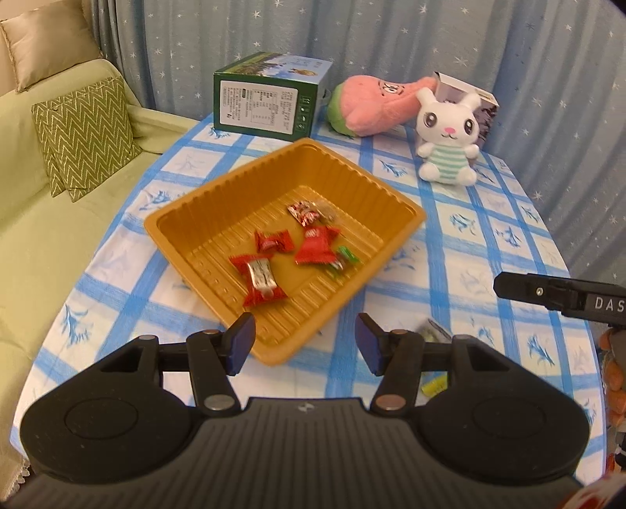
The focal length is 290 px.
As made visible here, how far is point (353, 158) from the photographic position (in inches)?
21.10

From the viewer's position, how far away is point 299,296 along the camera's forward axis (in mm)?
323

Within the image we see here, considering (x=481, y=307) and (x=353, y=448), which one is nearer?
(x=353, y=448)

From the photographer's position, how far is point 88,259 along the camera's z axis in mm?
687

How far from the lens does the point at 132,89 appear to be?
1040 mm

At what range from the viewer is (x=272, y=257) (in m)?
0.353

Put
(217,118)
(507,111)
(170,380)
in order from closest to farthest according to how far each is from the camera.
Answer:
(170,380)
(217,118)
(507,111)

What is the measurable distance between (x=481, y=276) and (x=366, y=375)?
0.244 meters

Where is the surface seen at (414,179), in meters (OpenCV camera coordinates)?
(0.205, -0.129, 0.517)

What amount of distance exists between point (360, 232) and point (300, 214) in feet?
0.288

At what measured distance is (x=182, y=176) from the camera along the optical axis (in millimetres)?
437

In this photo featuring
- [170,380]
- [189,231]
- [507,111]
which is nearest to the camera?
[170,380]

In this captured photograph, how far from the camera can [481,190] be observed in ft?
1.767

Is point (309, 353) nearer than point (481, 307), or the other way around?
point (309, 353)

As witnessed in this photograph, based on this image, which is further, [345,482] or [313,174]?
[313,174]

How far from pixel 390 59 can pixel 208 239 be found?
713mm

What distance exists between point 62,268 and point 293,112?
0.789 metres

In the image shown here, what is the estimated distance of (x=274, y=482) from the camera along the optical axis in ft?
0.124

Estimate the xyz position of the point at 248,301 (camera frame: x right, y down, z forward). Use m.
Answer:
(-0.059, 0.055, 0.292)

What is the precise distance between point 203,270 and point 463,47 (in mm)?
744

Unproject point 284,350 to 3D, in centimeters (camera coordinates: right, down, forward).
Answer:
(-1.6, 8.0, 21.7)

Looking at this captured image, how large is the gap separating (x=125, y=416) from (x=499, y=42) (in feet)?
2.870

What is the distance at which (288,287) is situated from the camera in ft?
1.082
